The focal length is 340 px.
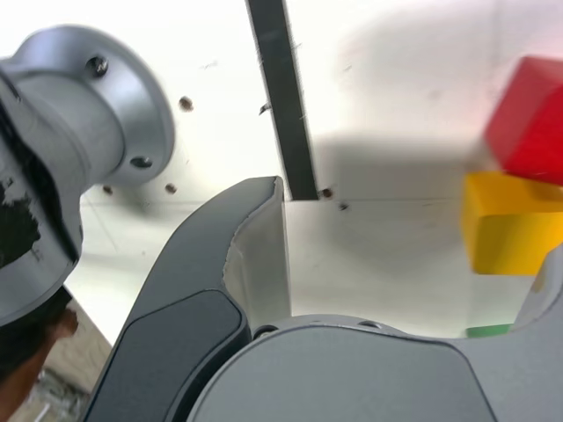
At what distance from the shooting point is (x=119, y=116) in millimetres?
199

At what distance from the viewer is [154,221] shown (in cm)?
27.8

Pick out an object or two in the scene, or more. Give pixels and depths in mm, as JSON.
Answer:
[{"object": "yellow cube", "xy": [513, 221], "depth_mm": 158}, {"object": "red cube", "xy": [530, 121], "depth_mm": 135}]

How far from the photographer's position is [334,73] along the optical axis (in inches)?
6.96

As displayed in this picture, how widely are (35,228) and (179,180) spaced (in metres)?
0.10

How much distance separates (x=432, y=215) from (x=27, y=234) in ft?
0.72

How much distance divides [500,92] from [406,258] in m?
0.12

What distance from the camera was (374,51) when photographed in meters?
0.17

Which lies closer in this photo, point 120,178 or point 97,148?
point 97,148

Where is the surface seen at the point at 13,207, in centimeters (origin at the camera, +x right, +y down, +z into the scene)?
(-11.6, -0.2, 14.9)

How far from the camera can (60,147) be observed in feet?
0.55

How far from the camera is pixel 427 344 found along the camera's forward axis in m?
0.06

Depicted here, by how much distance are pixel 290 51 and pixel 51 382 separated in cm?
312.1

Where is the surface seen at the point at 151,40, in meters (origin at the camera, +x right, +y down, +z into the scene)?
(-0.071, -0.095, 0.189)

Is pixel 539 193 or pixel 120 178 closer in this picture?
pixel 539 193

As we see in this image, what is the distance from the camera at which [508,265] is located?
0.17m

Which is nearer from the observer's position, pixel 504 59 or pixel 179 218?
pixel 504 59

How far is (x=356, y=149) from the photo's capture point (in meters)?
0.20
